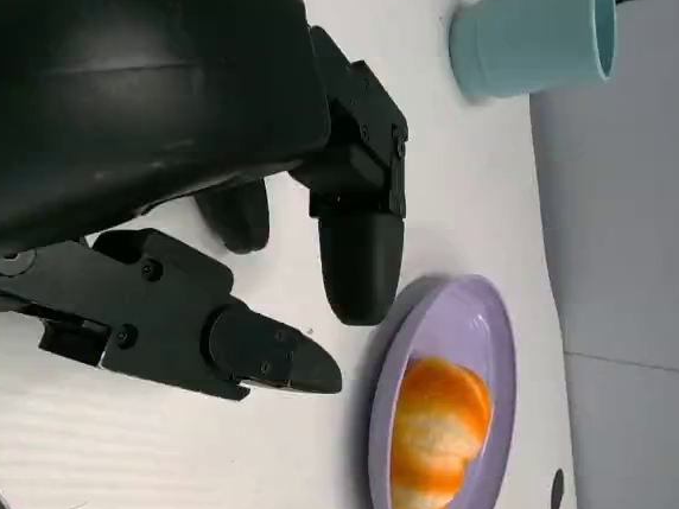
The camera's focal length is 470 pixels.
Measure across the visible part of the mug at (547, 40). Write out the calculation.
True size: about 11.3 cm
Edge pixels: (449, 40), (616, 40)
Size in pixels = 616 - 449 = 167 px
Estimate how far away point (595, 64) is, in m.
0.267
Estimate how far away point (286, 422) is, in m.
0.218
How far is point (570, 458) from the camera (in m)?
0.612
